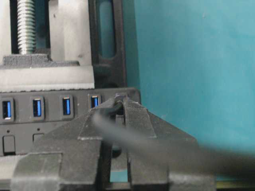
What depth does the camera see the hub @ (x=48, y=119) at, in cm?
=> ~18.6 centimeters.
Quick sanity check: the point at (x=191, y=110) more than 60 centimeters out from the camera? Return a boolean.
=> False
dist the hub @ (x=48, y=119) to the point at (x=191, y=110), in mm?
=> ~141 millimeters.
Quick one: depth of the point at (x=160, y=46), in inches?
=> ~10.1 inches.
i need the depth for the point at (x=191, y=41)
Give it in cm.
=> ~26.1 centimeters.
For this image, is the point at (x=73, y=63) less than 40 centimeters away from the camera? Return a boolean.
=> True
